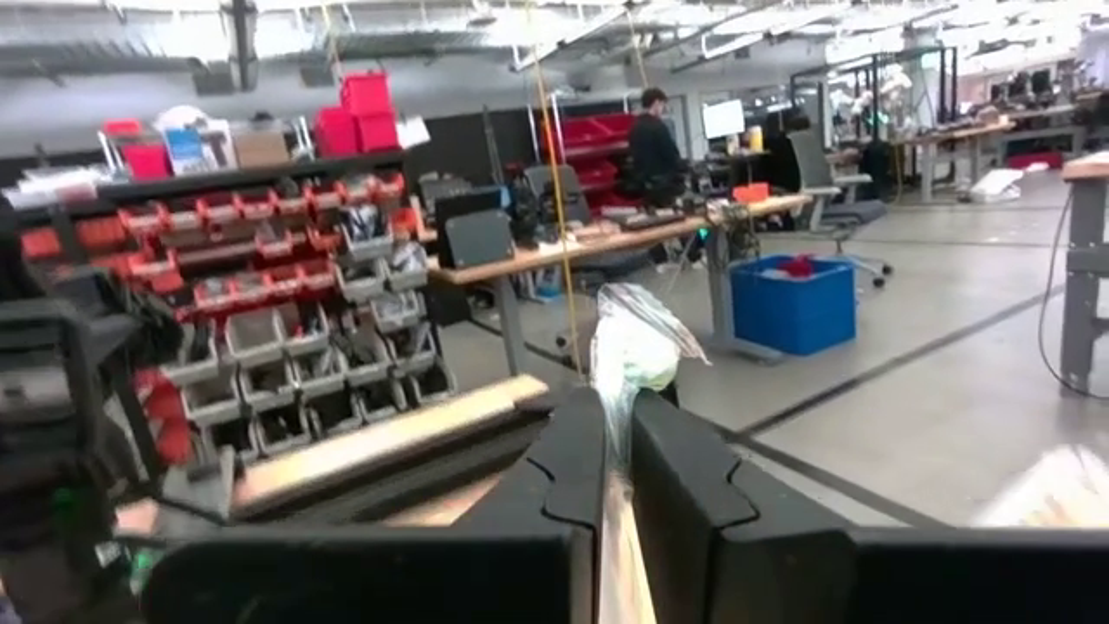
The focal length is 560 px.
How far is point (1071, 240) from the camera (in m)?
1.90
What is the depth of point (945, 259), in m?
4.01
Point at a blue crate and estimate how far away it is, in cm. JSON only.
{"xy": [794, 312], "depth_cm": 267.6}
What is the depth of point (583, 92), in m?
4.96
